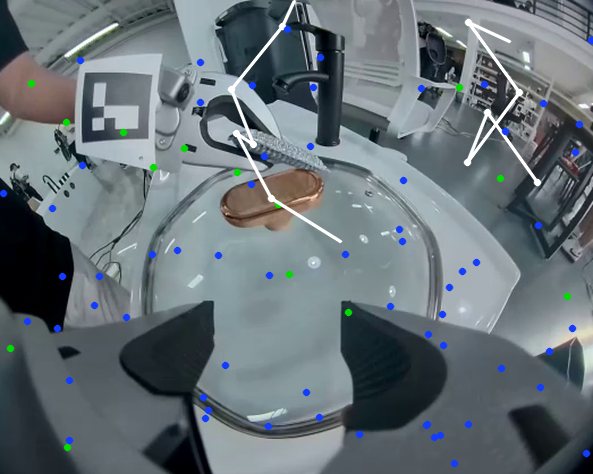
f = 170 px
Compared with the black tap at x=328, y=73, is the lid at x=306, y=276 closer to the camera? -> Yes.
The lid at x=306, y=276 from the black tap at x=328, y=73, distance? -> About 267 mm.
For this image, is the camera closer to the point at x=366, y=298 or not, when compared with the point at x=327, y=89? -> Yes.
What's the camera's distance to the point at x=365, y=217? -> About 179 mm.
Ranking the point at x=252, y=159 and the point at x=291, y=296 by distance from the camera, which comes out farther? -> The point at x=252, y=159.
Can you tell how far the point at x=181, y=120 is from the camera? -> About 110 mm.
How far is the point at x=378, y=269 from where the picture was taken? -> About 150 mm.
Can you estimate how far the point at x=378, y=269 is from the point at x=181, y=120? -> About 222 mm.
